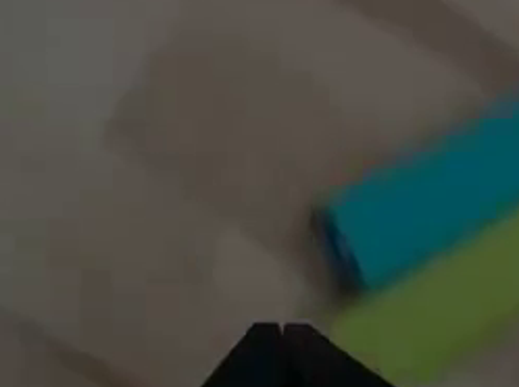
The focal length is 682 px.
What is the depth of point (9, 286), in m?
0.159
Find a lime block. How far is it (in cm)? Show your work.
Pixel: (457, 294)
Edges: (439, 257), (487, 340)
Apparent size = sqrt((487 - 439)^2 + (340 - 257)^2) = 96 px
Physical size ≈ 2.5 cm
Depth = focal length * physical size / apparent size = 682 * 2.5 / 96 = 17.8 cm
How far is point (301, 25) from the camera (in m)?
0.185
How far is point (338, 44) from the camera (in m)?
0.187
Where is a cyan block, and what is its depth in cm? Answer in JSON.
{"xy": [447, 188], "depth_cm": 17.2}
